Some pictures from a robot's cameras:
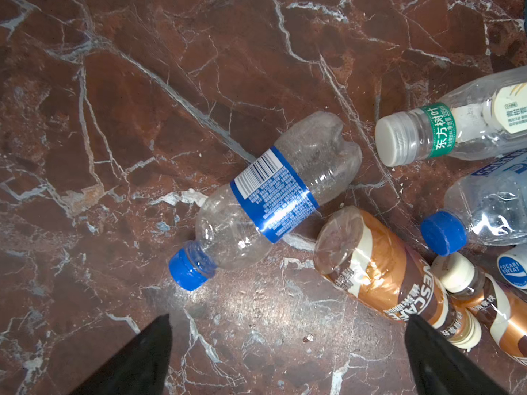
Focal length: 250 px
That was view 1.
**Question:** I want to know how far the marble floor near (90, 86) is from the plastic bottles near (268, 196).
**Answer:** About 17.2 centimetres

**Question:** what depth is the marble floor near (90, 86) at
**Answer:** About 21.2 centimetres

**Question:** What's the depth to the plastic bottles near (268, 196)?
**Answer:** About 16.2 centimetres

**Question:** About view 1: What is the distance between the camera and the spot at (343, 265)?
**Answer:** About 16.5 centimetres

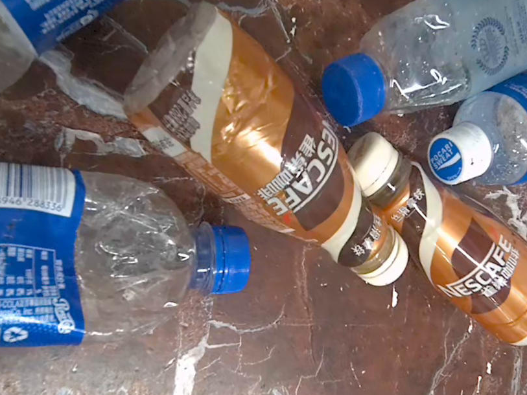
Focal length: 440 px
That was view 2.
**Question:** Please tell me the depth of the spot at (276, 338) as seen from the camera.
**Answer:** About 24.6 centimetres

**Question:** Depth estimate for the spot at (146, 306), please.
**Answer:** About 18.0 centimetres

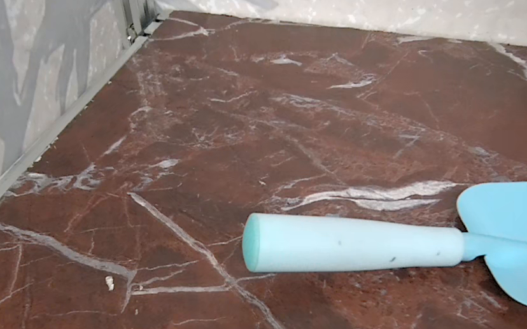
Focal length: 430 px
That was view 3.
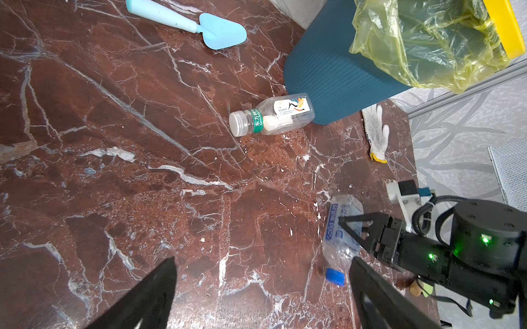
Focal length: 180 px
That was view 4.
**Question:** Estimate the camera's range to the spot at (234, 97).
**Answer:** About 35.7 centimetres

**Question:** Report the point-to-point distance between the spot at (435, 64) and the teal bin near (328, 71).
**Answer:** About 15.1 centimetres

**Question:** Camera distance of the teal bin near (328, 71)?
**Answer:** About 34.1 centimetres

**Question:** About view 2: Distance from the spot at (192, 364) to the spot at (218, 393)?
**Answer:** About 2.2 centimetres

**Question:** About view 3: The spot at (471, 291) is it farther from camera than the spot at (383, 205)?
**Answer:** No

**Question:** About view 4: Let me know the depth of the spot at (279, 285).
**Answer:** About 31.8 centimetres

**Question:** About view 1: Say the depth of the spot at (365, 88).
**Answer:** About 21.3 centimetres

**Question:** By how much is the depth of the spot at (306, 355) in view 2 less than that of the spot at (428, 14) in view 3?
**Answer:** 17.2 centimetres

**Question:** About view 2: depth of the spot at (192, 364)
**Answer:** About 22.6 centimetres

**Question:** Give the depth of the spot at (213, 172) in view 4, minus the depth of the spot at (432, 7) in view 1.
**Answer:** 9.5 centimetres

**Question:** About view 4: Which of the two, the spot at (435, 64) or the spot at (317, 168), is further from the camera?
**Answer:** The spot at (317, 168)

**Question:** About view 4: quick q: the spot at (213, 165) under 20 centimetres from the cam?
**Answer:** No

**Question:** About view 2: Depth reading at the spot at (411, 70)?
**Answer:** About 21.8 centimetres

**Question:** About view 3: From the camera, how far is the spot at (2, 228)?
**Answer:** About 23.1 centimetres

